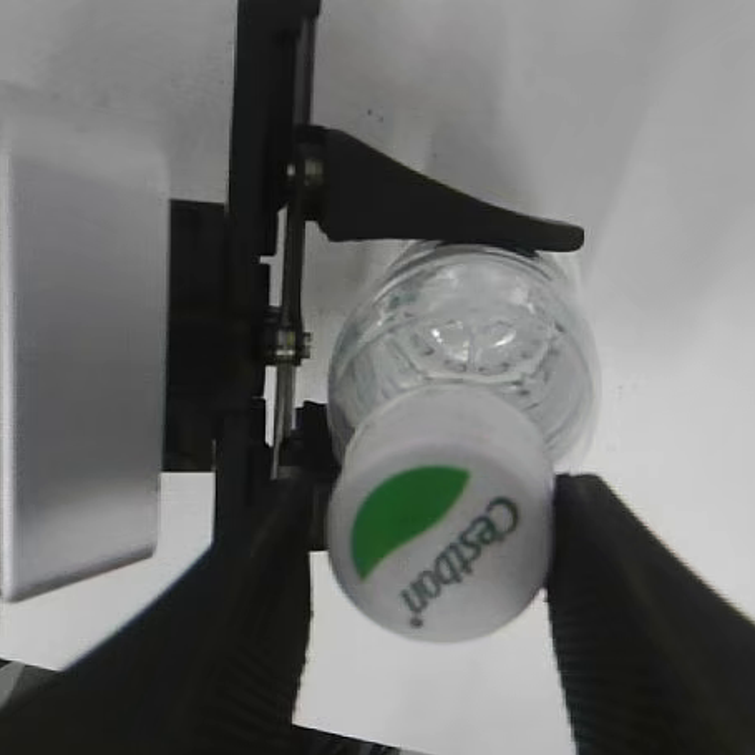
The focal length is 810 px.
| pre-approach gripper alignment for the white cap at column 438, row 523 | right by 0.00 meters and up by 0.01 meters |
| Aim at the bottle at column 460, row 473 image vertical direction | up |
